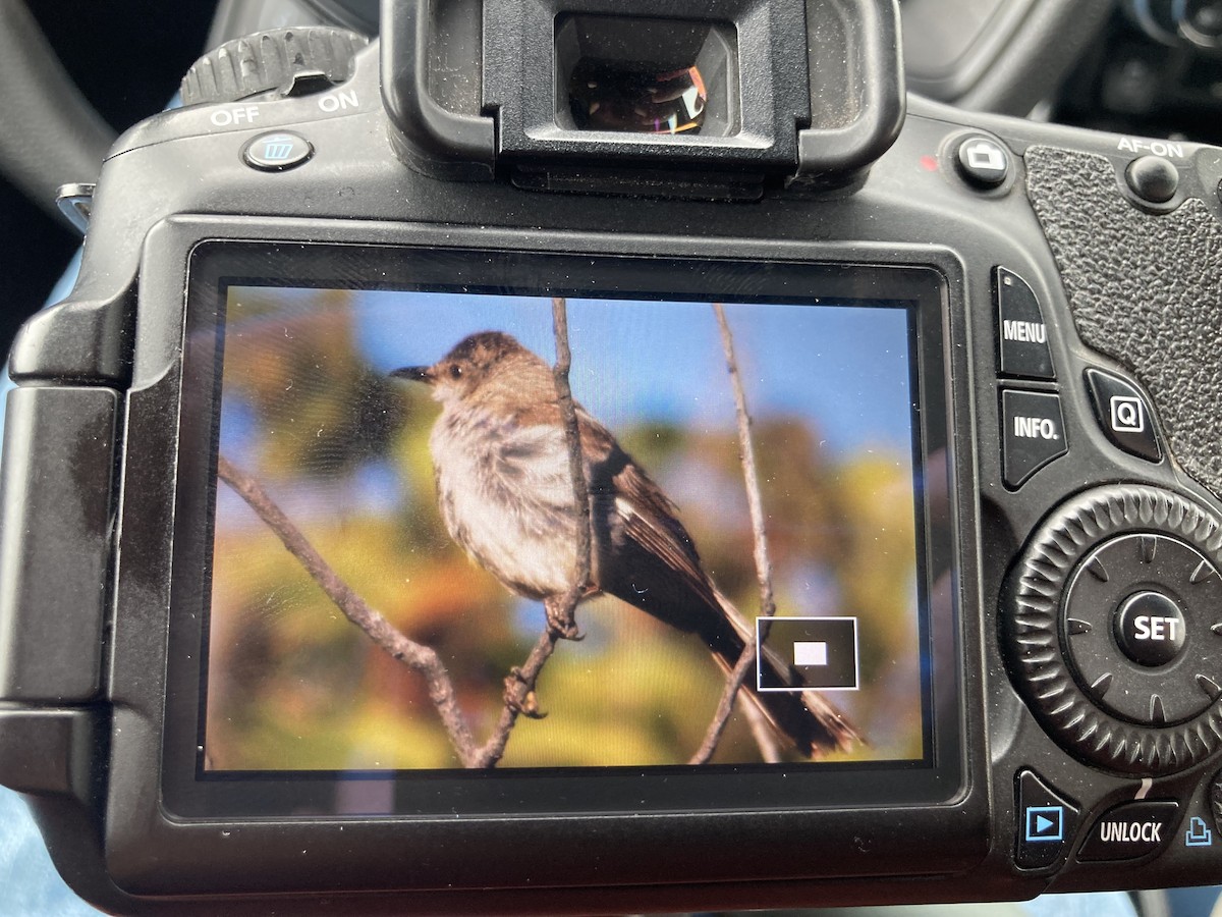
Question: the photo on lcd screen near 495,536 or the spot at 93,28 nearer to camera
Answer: It's the photo on lcd screen near 495,536.

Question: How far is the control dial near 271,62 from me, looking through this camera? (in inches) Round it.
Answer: Roughly 6 inches from the viewpoint.

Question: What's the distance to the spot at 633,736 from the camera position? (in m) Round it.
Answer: Close to 0.15 metres.

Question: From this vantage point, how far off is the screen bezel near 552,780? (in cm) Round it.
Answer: Somewhere near 14 centimetres.

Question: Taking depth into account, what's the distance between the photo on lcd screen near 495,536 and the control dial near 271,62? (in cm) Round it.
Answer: Around 5 centimetres.

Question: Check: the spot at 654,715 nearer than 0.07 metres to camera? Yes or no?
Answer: No.

